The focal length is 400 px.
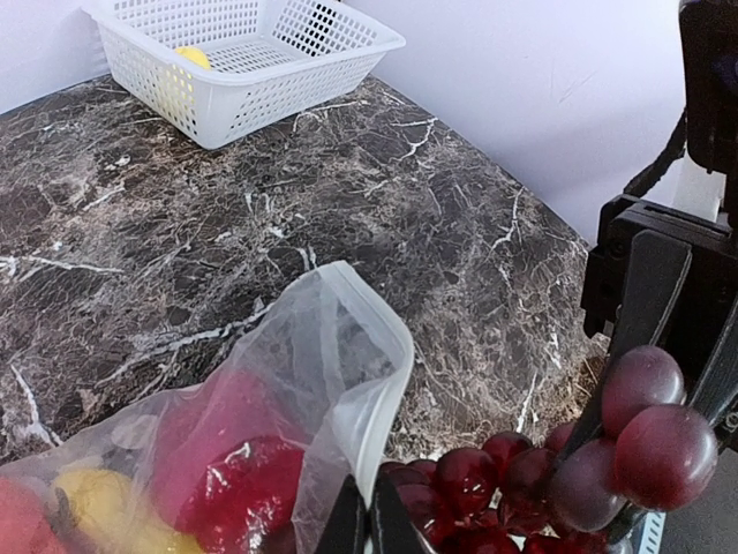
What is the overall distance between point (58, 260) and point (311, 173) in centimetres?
25.2

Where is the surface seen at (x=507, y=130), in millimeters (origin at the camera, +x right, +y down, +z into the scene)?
(246, -244, 592)

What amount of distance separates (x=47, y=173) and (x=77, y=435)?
0.235m

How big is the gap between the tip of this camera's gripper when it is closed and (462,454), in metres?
0.033

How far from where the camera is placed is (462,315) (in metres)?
0.350

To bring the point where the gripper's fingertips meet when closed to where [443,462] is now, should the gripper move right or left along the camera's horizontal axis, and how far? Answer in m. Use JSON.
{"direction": "right", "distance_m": 0.023}

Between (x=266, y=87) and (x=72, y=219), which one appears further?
(x=266, y=87)

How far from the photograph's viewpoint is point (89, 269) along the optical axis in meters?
0.241

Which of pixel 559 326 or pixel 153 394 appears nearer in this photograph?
pixel 153 394

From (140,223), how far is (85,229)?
4.6 centimetres

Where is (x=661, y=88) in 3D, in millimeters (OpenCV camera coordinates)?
(446, -281, 417)

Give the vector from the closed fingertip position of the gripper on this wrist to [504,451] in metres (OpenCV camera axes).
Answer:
(0.041, -0.003, 0.012)

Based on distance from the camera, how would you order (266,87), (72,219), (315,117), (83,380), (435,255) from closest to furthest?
1. (83,380)
2. (72,219)
3. (266,87)
4. (435,255)
5. (315,117)

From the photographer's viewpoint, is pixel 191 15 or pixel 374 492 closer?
pixel 374 492

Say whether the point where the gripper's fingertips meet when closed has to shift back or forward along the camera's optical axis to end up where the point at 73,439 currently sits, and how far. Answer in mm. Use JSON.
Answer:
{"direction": "forward", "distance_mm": 83}

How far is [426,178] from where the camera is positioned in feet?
1.513

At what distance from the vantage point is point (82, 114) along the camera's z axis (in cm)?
32.2

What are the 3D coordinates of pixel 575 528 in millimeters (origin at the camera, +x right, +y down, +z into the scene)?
(47, 54, 65)

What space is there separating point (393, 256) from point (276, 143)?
17.5 centimetres

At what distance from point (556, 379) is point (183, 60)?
1.420 ft

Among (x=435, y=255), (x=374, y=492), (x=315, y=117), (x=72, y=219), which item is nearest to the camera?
(x=374, y=492)

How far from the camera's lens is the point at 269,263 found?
305 mm

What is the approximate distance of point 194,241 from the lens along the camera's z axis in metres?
0.290

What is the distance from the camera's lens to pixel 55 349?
0.657ft

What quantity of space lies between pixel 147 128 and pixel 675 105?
2.293 feet

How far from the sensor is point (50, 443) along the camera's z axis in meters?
0.168

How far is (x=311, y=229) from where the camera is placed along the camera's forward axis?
34.3 centimetres
